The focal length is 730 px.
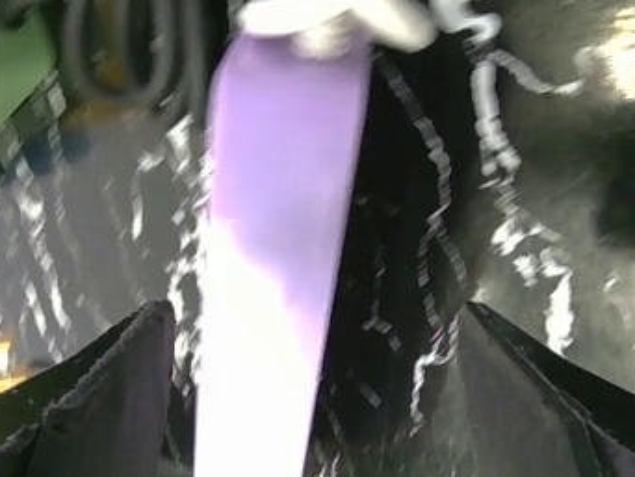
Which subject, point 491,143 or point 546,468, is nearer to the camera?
point 546,468

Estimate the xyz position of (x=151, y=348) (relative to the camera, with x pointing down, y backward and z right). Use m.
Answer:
(0.019, -0.129, -0.029)

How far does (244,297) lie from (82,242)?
19.8cm

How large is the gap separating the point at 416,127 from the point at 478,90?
2.1cm

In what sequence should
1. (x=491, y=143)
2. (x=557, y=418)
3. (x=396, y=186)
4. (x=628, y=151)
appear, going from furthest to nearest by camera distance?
1. (x=396, y=186)
2. (x=491, y=143)
3. (x=628, y=151)
4. (x=557, y=418)

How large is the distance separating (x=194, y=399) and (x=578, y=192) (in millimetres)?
210

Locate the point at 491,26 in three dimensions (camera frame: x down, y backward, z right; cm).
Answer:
(-4.8, -16.3, 3.9)

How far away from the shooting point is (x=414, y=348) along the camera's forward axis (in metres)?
0.21

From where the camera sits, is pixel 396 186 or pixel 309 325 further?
pixel 396 186

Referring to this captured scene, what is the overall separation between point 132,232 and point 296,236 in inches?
6.45

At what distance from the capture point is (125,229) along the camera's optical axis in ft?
1.03

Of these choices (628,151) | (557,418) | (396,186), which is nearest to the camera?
(557,418)

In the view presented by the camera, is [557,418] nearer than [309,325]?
Yes

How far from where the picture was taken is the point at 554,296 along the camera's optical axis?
17.4 cm

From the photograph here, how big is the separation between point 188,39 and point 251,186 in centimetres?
6.6

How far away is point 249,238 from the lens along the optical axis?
6.56 inches

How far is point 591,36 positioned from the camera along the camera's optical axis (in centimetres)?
14.8

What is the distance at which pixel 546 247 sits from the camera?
0.561 feet

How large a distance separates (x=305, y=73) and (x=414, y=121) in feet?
0.14

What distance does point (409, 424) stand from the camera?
8.86 inches

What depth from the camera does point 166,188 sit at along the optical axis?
28.1 cm

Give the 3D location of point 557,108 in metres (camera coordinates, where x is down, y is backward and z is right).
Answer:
(-0.028, -0.158, 0.053)

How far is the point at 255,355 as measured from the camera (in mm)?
184
